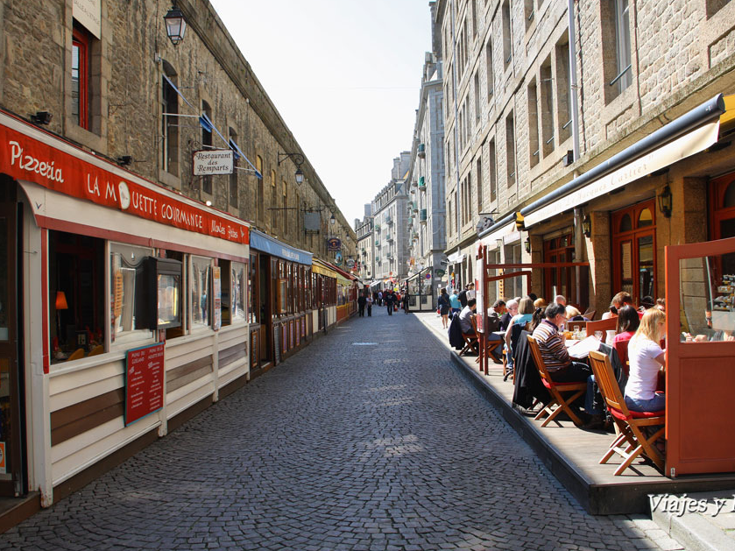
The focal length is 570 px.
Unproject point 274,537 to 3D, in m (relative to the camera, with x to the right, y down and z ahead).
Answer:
(-0.62, 1.75, 3.83)

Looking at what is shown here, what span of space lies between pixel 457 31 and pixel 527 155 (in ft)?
49.1

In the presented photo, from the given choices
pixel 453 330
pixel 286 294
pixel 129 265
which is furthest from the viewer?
pixel 286 294

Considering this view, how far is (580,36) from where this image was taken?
10.9 metres

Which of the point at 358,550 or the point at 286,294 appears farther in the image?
the point at 286,294

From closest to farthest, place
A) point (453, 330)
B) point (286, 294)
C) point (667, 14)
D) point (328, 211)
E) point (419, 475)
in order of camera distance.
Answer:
point (419, 475), point (667, 14), point (453, 330), point (286, 294), point (328, 211)

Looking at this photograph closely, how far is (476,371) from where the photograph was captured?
10.0 m

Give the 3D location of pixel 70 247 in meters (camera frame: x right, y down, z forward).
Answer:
(-3.98, -0.37, 7.74)

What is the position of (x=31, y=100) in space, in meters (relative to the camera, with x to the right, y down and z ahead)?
(-3.45, -1.80, 5.97)

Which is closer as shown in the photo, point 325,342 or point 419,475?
point 419,475

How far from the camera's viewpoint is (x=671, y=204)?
7.49 meters

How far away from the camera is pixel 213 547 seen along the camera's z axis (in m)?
3.71

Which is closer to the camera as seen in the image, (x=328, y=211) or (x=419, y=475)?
(x=419, y=475)

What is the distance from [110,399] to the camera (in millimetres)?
5553

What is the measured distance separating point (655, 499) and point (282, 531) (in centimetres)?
259

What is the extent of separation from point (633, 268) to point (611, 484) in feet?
20.2

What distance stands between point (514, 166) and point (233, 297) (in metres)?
9.85

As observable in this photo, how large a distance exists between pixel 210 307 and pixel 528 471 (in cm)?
539

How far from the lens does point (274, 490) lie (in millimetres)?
4780

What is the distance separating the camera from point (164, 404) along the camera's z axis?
674 cm

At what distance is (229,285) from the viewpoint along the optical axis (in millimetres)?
9867

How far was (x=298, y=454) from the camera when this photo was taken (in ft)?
19.3

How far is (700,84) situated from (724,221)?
5.53 feet
